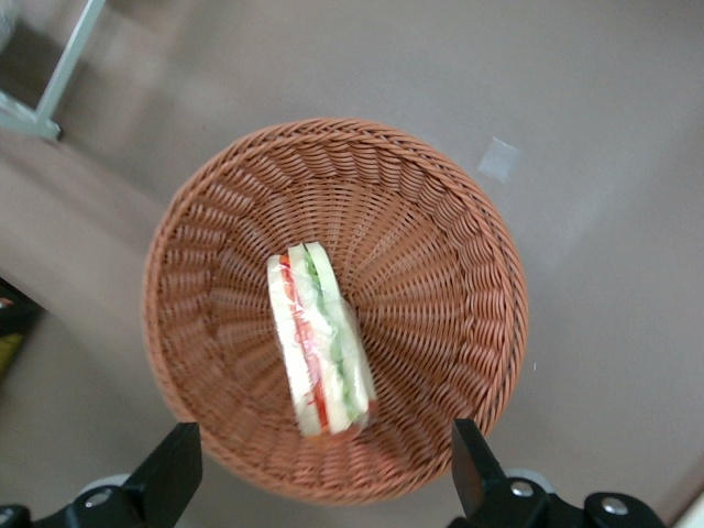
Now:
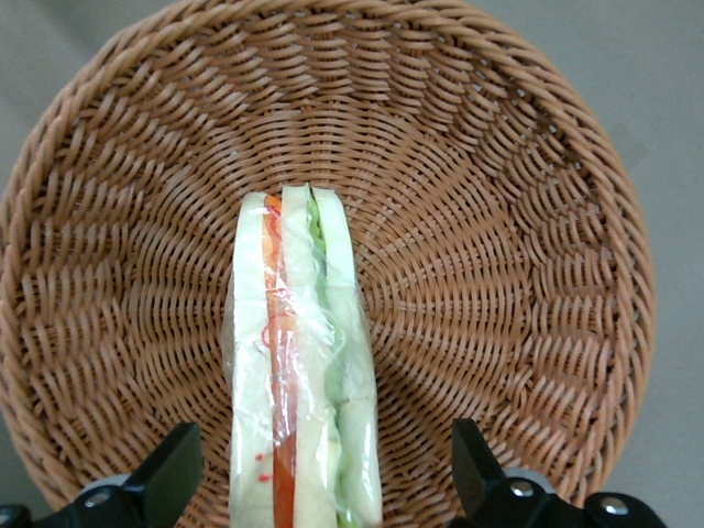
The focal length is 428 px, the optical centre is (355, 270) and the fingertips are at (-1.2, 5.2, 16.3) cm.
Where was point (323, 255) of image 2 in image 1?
[319, 285]
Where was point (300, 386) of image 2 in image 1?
[319, 358]
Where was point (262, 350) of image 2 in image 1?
[296, 345]
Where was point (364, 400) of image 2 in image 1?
[352, 357]
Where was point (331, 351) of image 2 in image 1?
[331, 337]
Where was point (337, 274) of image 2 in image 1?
[328, 294]
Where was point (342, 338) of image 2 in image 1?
[336, 329]
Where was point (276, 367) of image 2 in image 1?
[305, 351]
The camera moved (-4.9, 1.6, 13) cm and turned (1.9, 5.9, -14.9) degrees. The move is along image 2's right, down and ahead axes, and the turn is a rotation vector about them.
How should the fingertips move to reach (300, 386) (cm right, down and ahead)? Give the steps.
In image 1: (319, 358)
Lens distortion: small
Corrected for the turn = (319, 358) rotated by (-1.9, -5.9, 14.9) degrees = (250, 356)
Shift in x = 250 - 300 = -50 px
Pixels from centre = 250 - 355 = -105 px
Depth = (focal length * move right - pixels from centre * move ahead) / shift = (428 * (-4.9) - (-105) * 13) / (-50) = (-2097.2 - (-1365)) / (-50) = -732.2 / (-50) = 14.6 cm
Right of the camera = (x - centre x) * depth / focal length = (300 - 355) * 14.6 / 428 = -1.9 cm
Down from the camera = (y - centre y) * depth / focal length = (386 - 270) * 14.6 / 428 = 4.0 cm
Offset = (right, down, depth) - fingertips = (-1.9, 4.0, 14.6) - (-1.2, 5.2, 16.3) = (-0.7, -1.2, -1.7) cm
Between the fingers? maybe
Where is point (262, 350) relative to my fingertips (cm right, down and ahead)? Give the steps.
In image 1: (296, 345)
Lens distortion: small
Corrected for the turn = (296, 345) rotated by (-1.9, -5.9, 14.9) degrees = (230, 337)
Shift in x = 230 - 262 = -32 px
Pixels from centre = 230 - 355 = -125 px
Depth = (focal length * move right - pixels from centre * move ahead) / shift = (428 * (-4.9) - (-125) * 13) / (-32) = (-2097.2 - (-1625)) / (-32) = -472.2 / (-32) = 14.8 cm
Right of the camera = (x - centre x) * depth / focal length = (262 - 355) * 14.8 / 428 = -3.2 cm
Down from the camera = (y - centre y) * depth / focal length = (350 - 270) * 14.8 / 428 = 2.8 cm
Offset = (right, down, depth) - fingertips = (-3.2, 2.8, 14.8) - (-1.2, 5.2, 16.3) = (-2.0, -2.4, -1.5) cm
Between the fingers? no
